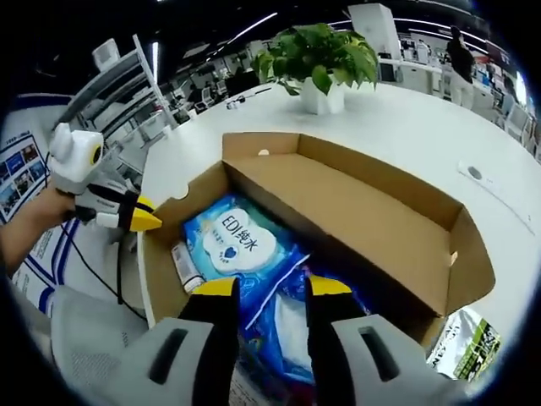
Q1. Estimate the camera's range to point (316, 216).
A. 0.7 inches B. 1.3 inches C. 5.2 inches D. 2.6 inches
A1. C.

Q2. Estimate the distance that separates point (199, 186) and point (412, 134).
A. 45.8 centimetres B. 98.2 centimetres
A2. A.

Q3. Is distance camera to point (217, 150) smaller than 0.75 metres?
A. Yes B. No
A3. A.

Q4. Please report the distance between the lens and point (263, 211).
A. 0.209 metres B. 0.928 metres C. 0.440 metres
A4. A.

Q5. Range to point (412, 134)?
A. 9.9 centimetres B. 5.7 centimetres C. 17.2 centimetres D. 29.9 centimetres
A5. D.

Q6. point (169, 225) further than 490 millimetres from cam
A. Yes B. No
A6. B.

